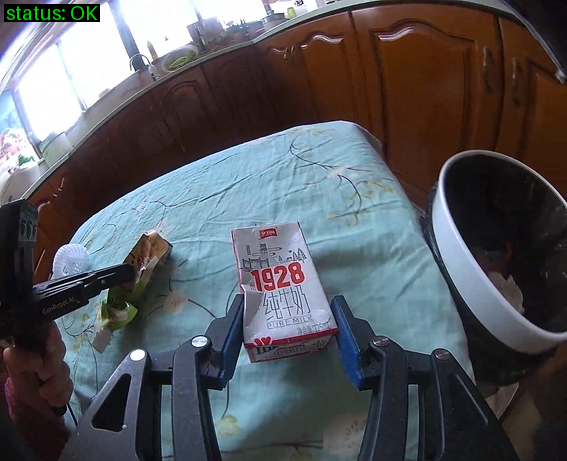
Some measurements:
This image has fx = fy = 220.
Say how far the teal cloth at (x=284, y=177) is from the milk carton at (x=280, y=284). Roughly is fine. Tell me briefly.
Best guess: 6 inches.
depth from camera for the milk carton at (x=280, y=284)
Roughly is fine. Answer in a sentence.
The milk carton at (x=280, y=284) sits about 4 inches away.
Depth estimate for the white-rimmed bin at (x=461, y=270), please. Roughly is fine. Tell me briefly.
Estimated at 4 inches.
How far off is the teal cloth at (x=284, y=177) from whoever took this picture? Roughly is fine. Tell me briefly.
9 inches, roughly.
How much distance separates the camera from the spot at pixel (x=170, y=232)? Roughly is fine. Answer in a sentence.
It's 9 inches away.
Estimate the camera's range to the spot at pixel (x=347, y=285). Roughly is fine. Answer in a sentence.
I'd estimate 5 inches.
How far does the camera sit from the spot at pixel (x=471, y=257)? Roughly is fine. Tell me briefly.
4 inches, roughly.
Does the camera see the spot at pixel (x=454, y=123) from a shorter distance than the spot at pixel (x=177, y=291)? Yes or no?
No
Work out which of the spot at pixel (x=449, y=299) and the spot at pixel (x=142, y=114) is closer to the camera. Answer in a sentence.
The spot at pixel (x=449, y=299) is nearer the lens.
